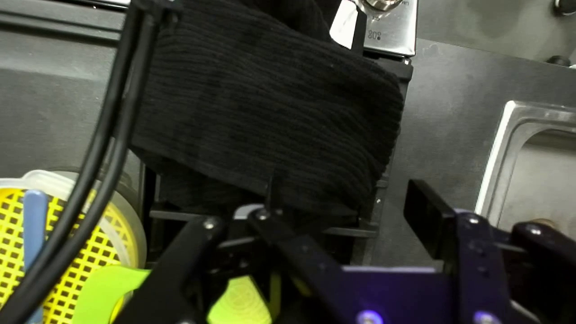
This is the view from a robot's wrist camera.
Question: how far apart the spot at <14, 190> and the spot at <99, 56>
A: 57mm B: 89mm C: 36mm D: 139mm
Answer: D

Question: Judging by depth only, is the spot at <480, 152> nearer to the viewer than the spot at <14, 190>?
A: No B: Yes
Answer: A

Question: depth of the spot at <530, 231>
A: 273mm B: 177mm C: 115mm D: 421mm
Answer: C

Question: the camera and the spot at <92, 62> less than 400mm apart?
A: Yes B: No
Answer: A

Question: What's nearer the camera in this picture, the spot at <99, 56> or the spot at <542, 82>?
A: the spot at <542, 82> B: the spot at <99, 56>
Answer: B

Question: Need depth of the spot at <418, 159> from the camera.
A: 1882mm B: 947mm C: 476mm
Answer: C

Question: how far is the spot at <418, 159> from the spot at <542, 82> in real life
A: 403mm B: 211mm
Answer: B

